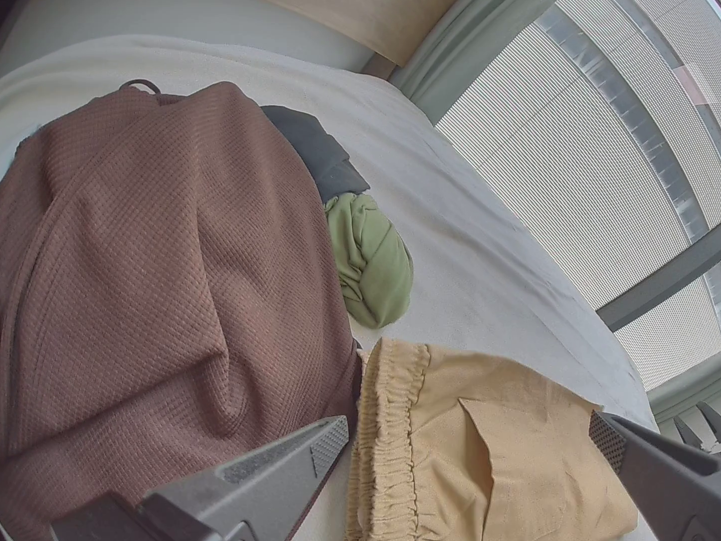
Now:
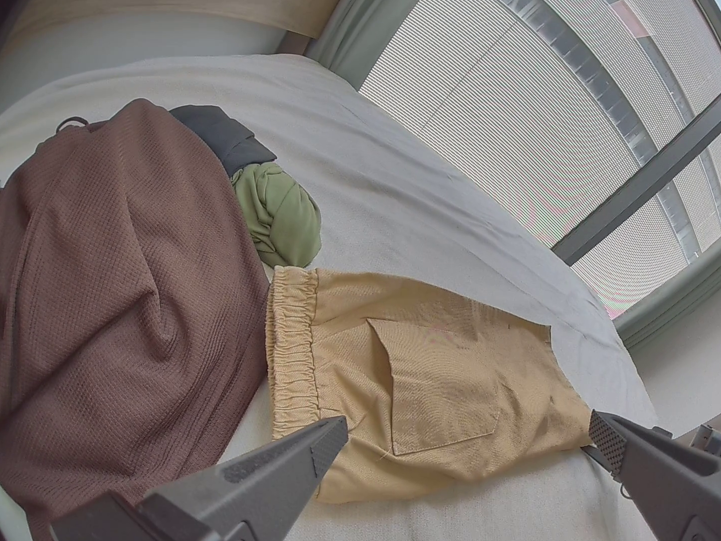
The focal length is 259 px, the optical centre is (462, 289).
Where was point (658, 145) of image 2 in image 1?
[713, 221]
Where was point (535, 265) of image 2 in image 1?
[586, 333]
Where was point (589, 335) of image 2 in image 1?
[629, 411]
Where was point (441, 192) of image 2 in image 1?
[508, 246]
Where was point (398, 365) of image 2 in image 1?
[499, 464]
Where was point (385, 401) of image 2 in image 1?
[481, 504]
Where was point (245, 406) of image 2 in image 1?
[317, 494]
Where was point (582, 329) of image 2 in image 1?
[624, 405]
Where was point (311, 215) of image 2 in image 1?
[405, 267]
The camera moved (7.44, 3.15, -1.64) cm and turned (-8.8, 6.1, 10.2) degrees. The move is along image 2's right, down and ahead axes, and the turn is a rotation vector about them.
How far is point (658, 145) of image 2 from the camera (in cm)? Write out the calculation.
In image 1: (713, 221)
Lens distortion: too large to triangulate
Depth ≈ 108.3 cm
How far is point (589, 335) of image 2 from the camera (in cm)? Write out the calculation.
In image 1: (629, 411)
Lens distortion: too large to triangulate
Depth ≈ 80.9 cm
